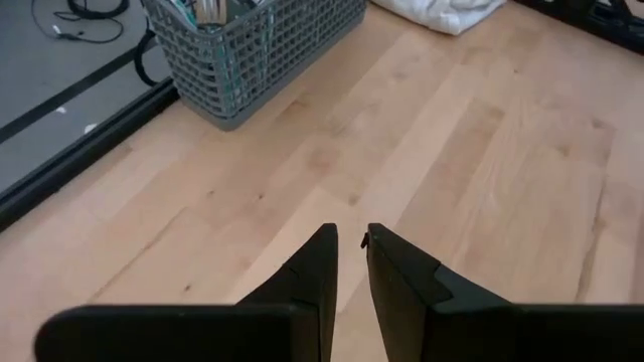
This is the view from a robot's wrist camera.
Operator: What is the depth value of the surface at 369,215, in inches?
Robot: 13.6 in.
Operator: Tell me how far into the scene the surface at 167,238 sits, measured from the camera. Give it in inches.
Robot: 12.4 in.
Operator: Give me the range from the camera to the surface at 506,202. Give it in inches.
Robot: 14.5 in.
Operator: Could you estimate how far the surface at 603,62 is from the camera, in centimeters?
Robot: 51.8 cm.
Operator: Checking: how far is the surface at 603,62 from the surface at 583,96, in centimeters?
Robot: 10.4 cm.
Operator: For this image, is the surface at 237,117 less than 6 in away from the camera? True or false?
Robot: False.
